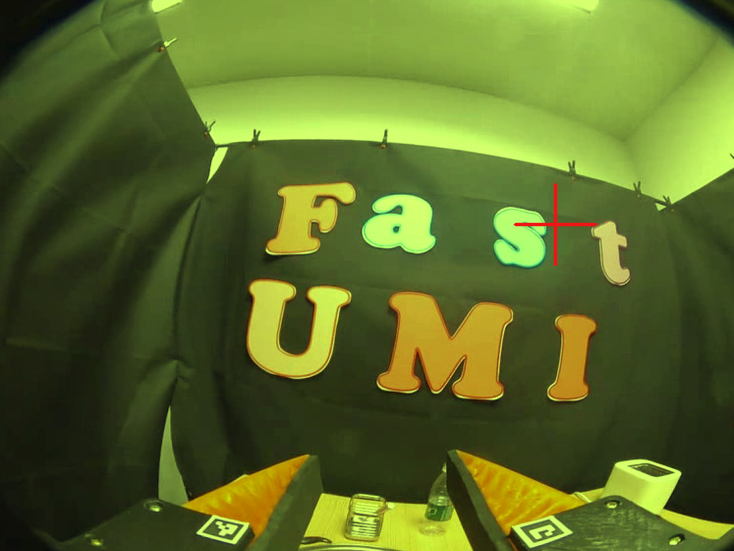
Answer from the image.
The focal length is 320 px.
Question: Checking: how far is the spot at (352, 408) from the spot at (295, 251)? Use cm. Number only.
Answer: 57.6

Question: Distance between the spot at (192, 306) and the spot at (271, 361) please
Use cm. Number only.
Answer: 35.2

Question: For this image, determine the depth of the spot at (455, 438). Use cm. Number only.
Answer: 75.8

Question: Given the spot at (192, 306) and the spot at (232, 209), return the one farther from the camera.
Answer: spot at (232, 209)

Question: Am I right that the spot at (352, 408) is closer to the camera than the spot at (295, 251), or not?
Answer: yes

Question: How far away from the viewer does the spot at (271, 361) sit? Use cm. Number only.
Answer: 87.5

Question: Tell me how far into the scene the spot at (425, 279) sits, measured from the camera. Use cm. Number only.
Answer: 92.0

